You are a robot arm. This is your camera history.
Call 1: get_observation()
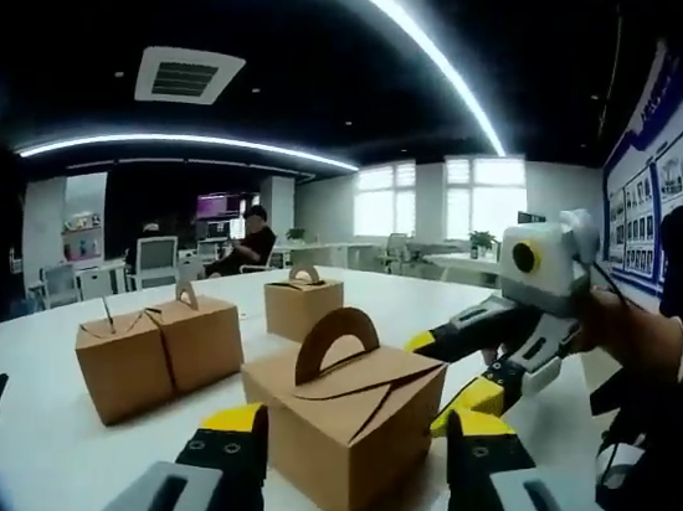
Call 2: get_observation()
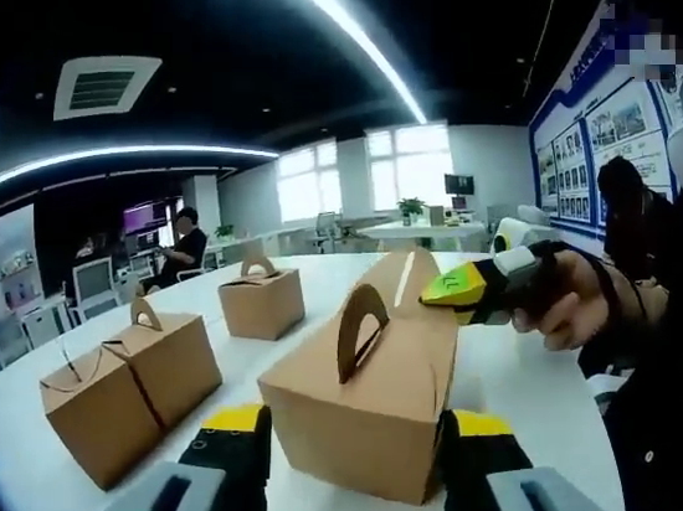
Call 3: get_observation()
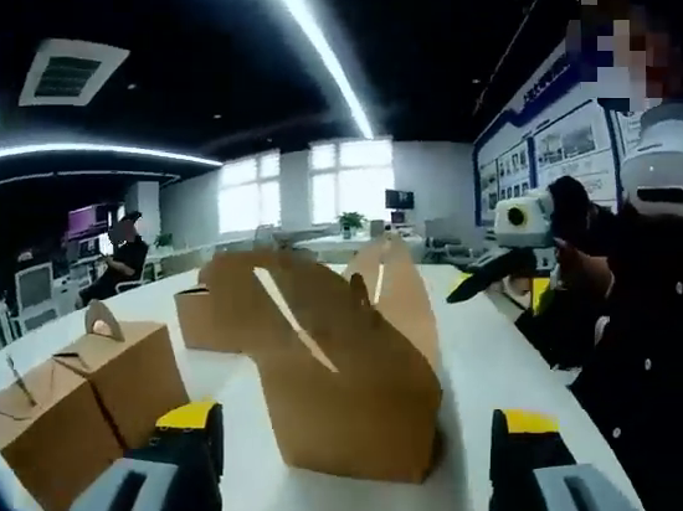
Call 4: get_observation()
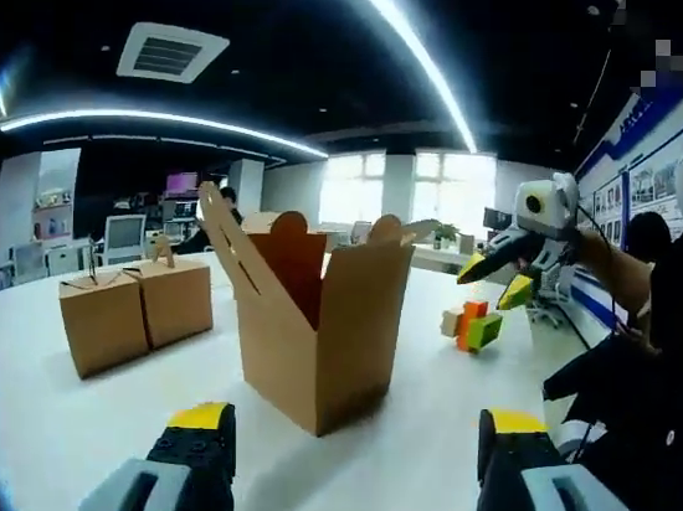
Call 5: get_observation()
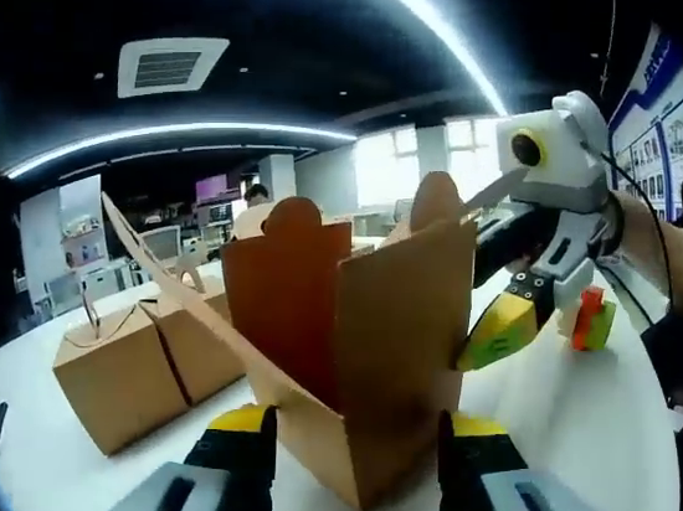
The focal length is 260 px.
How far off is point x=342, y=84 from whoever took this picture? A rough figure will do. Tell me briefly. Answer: Somewhere near 3.1 metres.
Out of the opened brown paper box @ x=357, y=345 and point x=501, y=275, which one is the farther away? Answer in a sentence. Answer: That would be point x=501, y=275.
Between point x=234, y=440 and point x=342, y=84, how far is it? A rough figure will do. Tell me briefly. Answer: Straight line: 4.0 metres.
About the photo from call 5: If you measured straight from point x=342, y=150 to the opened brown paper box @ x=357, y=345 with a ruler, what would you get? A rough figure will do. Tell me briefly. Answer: Just about 6.1 metres.
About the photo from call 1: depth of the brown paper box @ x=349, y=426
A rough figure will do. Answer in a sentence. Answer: I'd say 0.1 metres.
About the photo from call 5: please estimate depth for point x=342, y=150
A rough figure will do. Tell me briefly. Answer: Depth: 5.7 metres.
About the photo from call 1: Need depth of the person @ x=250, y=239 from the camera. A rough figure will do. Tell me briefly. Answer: 2.6 metres or so.
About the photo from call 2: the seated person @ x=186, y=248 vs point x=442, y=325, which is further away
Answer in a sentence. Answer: The seated person @ x=186, y=248 sits farther back.
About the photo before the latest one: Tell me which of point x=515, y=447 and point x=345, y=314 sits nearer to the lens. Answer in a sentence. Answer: It looks like point x=515, y=447 is nearer.
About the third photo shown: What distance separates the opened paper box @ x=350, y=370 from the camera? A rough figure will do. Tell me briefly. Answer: 0.1 metres.
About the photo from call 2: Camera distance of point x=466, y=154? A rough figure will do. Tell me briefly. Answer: Somewhere near 4.1 metres.
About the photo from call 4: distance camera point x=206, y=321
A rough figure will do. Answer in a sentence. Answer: I'd estimate 0.3 metres.
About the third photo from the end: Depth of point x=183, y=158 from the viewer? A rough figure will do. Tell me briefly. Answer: Estimated at 4.0 metres.
